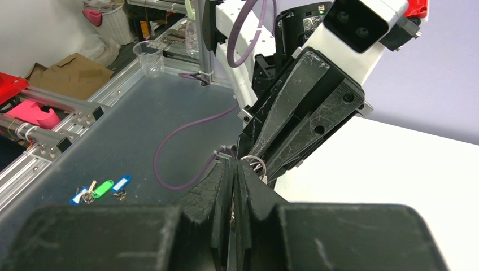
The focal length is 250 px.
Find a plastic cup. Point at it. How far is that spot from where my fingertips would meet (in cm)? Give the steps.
Where the fingertips would meet: pixel (232, 165), depth ≈ 14.9 cm
Plastic cup: pixel (153, 67), depth ≈ 81.0 cm
Ahead = object depth - fingertip depth = 81.0 - 14.9 = 66.1 cm
Right of the fingertips ≈ -27.5 cm
Down from the fingertips ≈ -24.3 cm
Straight-line distance = √(ahead² + right² + down²) = √(66.1² + (-27.5)² + (-24.3)²) = 75.6 cm
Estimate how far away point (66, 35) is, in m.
2.044
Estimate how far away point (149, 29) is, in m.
2.177
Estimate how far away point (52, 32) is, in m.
1.938
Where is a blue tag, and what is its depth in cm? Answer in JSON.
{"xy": [122, 183], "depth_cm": 53.3}
